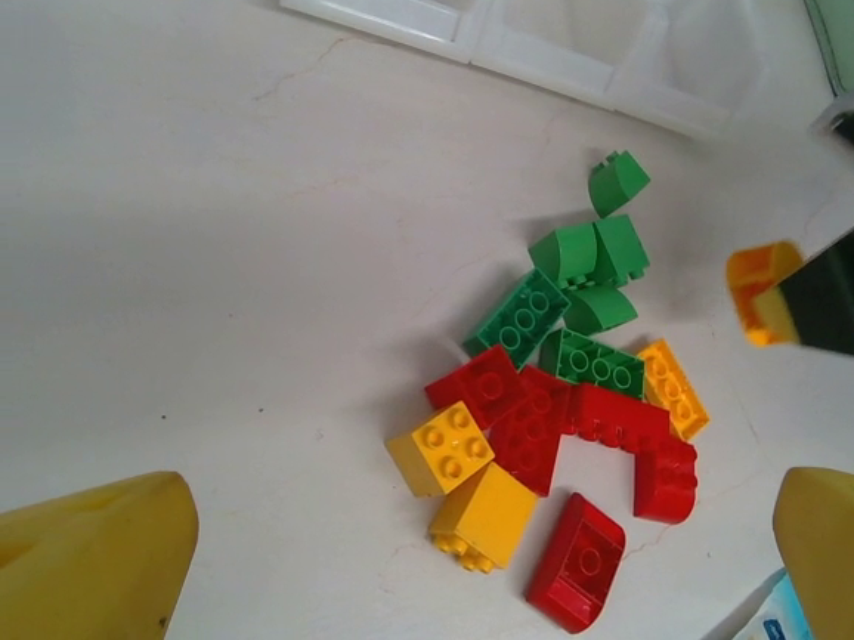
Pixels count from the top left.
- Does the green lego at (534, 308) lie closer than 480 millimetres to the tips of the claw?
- yes
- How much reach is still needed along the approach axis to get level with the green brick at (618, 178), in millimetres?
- approximately 318 millimetres
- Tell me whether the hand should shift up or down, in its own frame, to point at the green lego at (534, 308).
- down
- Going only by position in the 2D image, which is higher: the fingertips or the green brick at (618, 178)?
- the green brick at (618, 178)
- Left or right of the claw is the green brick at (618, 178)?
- right
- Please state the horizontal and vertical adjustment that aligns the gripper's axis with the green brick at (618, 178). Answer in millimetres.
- right by 94 millimetres, then down by 34 millimetres
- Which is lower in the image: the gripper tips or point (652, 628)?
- point (652, 628)
